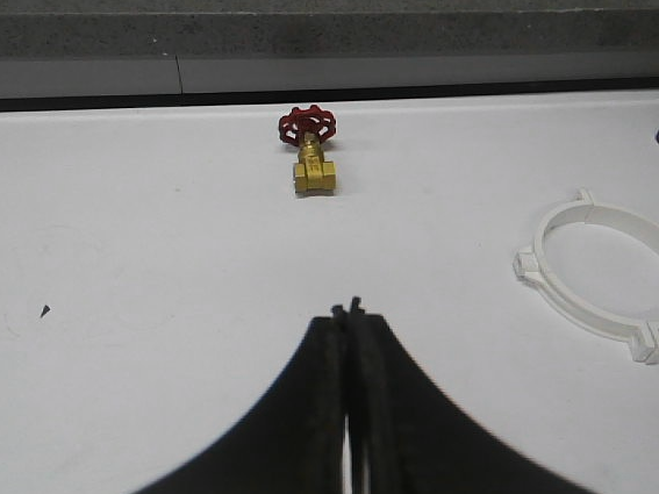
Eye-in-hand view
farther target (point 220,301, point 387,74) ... point 387,74
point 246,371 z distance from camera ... 37.4 centimeters
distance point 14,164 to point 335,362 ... 48.3 centimeters
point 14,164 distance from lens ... 49.2 centimeters
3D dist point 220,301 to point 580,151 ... 36.4 centimeters
